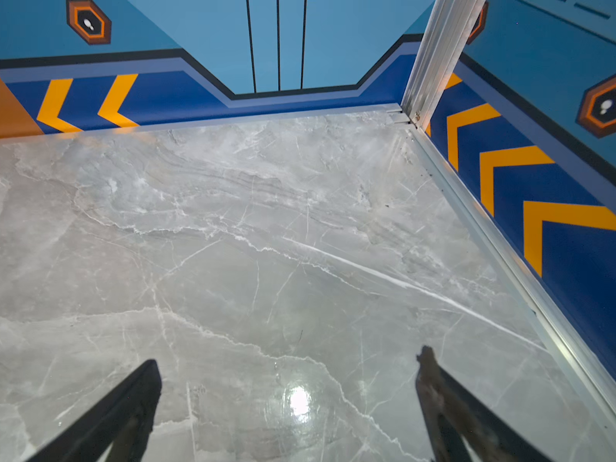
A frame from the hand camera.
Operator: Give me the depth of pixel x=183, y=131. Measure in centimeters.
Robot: 36 centimeters.
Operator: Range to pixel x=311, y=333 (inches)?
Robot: 8 inches.
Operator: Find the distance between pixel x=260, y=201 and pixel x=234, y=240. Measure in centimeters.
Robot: 5 centimeters.
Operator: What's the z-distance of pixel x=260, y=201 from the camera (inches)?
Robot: 11 inches.
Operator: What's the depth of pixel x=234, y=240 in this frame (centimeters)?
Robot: 26 centimeters.
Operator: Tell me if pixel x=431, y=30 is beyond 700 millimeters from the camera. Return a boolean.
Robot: False
